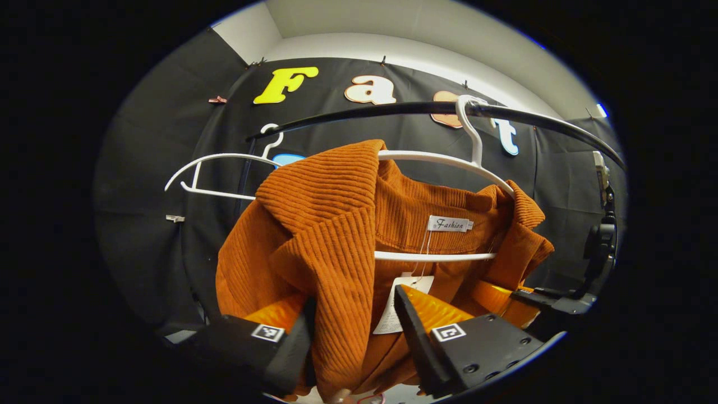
<question>Depth comparison between the orange jacket at 331,224 and the spot at pixel 382,179: which is farther?</question>
<answer>the spot at pixel 382,179</answer>
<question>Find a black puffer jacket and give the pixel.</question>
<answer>not in this picture</answer>
